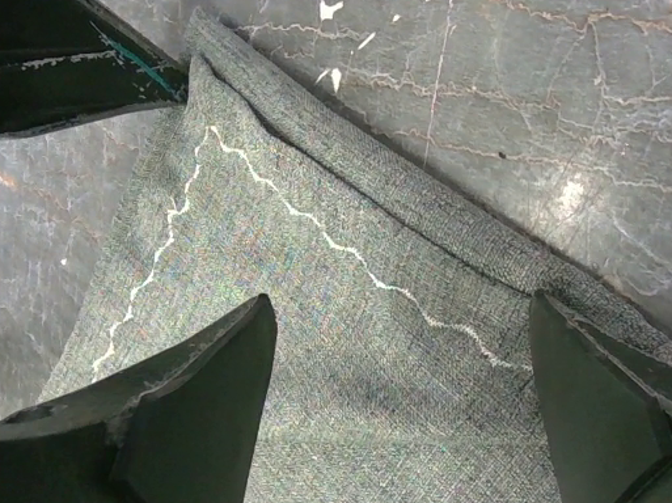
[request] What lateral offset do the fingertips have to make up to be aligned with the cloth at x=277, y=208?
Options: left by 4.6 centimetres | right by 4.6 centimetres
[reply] left by 4.6 centimetres
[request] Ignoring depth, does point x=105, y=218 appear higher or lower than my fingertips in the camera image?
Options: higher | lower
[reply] higher
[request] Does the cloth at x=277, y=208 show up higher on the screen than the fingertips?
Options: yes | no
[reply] yes
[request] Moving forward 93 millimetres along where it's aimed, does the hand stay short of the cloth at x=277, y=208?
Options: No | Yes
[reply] No
